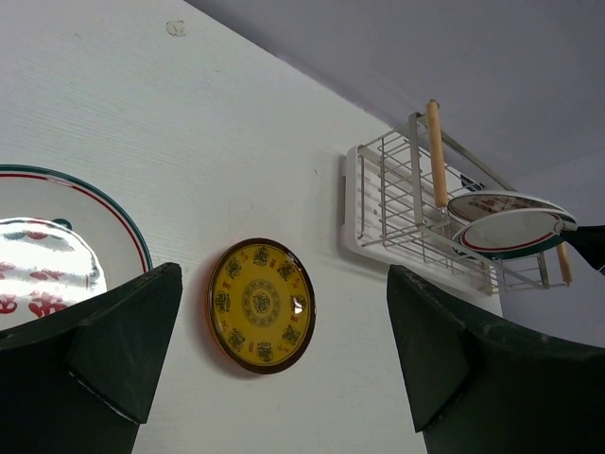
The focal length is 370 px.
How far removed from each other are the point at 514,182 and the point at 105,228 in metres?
0.97

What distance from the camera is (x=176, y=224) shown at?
1.321ft

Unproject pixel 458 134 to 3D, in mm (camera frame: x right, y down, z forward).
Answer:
(348, -204, 786)

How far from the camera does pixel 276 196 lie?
1.655 ft

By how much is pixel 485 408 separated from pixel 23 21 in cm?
47.4

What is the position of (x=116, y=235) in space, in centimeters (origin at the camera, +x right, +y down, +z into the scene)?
(-17.3, 0.4, 35.8)

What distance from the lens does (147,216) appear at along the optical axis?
38.5 centimetres

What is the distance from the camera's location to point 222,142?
0.47 metres

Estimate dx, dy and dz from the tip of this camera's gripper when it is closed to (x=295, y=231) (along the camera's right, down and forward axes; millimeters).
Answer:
(5, -16, 361)

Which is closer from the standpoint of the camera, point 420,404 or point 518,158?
point 420,404

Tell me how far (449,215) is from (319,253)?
0.35 m

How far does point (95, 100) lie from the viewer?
1.244ft

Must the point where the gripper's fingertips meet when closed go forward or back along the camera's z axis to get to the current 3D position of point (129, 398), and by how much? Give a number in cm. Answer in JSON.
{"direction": "back", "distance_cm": 4.4}

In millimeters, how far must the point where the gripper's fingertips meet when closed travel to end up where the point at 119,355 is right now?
68

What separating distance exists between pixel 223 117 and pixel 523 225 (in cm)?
54.1

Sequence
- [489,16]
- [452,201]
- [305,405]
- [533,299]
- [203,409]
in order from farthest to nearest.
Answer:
[533,299], [452,201], [489,16], [305,405], [203,409]

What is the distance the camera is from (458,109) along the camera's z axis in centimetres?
70.9

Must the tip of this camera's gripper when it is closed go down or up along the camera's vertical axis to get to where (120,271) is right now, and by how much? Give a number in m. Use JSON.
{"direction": "down", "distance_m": 0.023}

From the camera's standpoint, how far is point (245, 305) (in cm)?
41.4

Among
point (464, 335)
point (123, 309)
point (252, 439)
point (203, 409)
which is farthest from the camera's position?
point (252, 439)

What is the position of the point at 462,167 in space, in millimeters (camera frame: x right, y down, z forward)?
(412, -154, 910)

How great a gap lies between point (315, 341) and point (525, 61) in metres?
0.55

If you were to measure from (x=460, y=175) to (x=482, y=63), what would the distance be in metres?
0.34

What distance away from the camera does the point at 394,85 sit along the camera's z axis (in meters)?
0.65

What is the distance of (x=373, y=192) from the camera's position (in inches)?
23.74

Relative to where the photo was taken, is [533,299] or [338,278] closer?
[338,278]

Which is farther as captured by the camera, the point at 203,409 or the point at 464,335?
the point at 203,409
